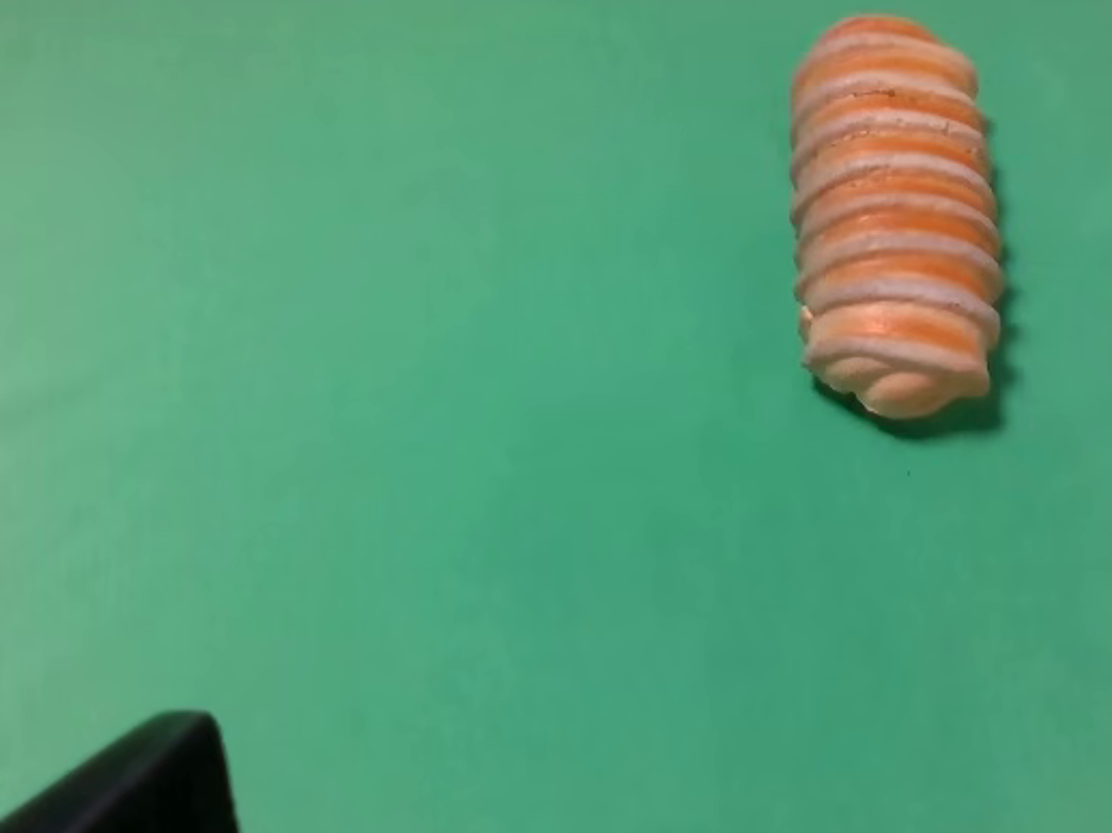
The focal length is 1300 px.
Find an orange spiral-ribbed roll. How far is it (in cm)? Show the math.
Position in the image: (900, 280)
Edges: (794, 222), (994, 211)
Apparent size = sqrt((994 - 794)^2 + (222 - 211)^2) = 200 px
Real size ≈ 6.2 cm
Distance from the camera = focal length * real size / apparent size = 1300 * 6.2 / 200 = 40.3 cm
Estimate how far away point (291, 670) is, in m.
0.370
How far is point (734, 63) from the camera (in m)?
0.484
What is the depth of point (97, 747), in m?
0.360
